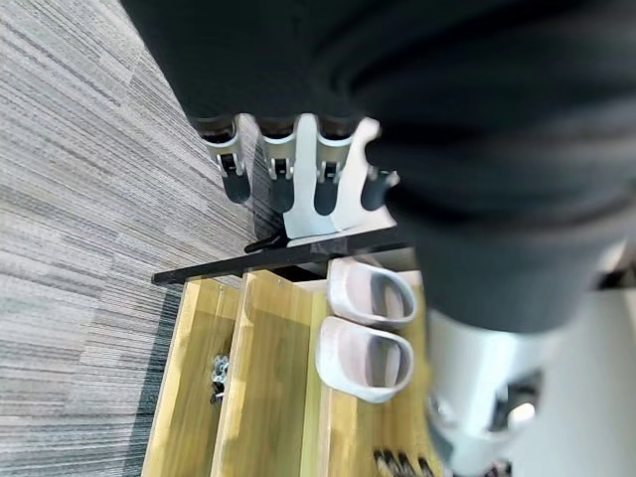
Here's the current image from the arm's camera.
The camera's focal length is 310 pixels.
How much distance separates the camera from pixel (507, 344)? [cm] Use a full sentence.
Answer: The camera sees pixel (507, 344) at a depth of 6.4 centimeters.
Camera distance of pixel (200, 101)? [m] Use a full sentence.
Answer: Along the camera's viewing axis, pixel (200, 101) is 0.082 meters out.
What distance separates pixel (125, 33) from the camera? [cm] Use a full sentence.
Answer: From where the picture was taken, pixel (125, 33) is about 71.4 centimeters away.
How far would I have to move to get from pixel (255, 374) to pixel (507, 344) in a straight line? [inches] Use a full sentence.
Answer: Taking depth into account, pixel (255, 374) and pixel (507, 344) are 21.0 inches apart.
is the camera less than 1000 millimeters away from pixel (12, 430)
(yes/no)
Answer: yes
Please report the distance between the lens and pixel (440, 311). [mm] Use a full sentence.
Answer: The estimated depth of pixel (440, 311) from the camera is 70 millimeters.
